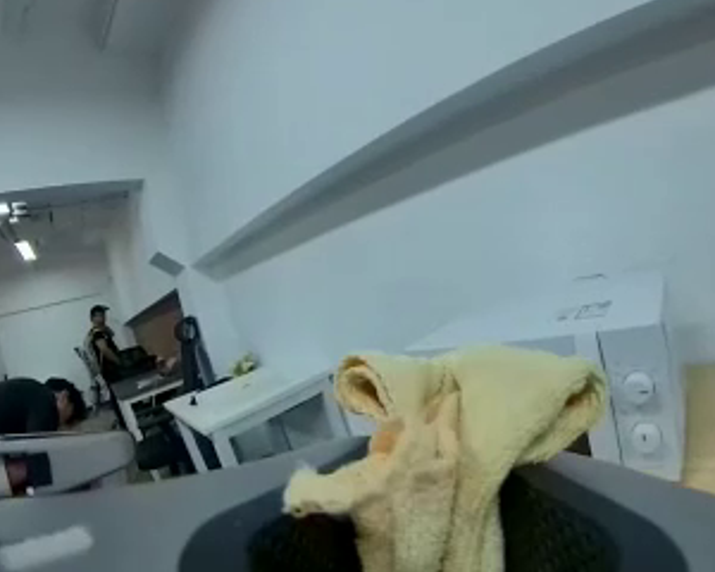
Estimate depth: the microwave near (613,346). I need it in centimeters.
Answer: 36.9 cm
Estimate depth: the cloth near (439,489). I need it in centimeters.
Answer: 8.0 cm
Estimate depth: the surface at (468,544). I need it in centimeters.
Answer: 8.0 cm
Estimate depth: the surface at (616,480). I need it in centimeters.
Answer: 6.8 cm
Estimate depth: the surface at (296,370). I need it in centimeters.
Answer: 177.4 cm
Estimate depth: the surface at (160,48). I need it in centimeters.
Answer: 240.8 cm
